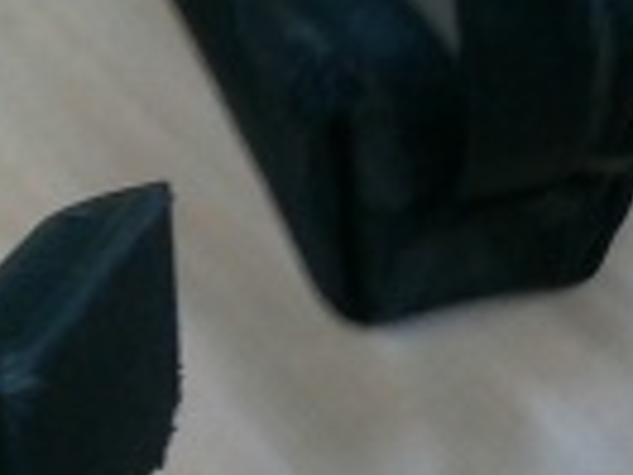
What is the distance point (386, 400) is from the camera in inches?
7.47

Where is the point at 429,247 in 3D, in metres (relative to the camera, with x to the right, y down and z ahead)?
(0.020, 0.002, 0.182)

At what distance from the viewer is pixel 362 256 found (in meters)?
0.181

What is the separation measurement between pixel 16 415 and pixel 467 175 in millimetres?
106

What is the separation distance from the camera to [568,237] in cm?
18.8

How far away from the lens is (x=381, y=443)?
0.184 metres

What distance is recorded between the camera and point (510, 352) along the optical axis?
194mm

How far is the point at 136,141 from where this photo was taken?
0.236 meters

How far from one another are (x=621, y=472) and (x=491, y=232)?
0.154 ft

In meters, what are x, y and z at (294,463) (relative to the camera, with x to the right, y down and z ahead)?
(-0.003, 0.039, 0.183)

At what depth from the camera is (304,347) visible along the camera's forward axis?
199 millimetres

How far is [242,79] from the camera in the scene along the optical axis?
6.92 inches

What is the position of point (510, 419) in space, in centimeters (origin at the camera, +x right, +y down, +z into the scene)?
(3.5, 3.3, 18.5)

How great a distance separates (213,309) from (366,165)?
56 millimetres

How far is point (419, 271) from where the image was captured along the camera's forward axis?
0.187m
